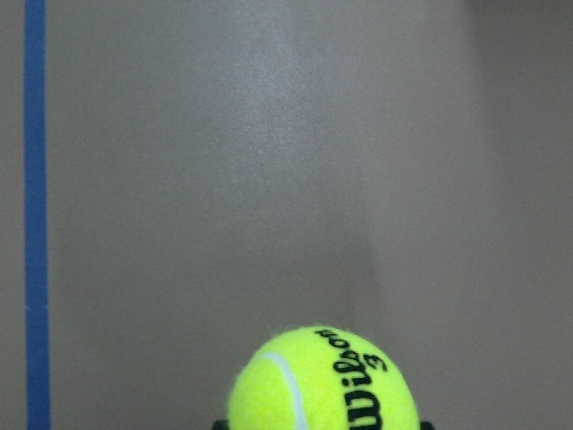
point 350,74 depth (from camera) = 229mm.
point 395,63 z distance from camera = 233mm.
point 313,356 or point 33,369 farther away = Point 33,369.
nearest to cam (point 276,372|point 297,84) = Point 276,372.
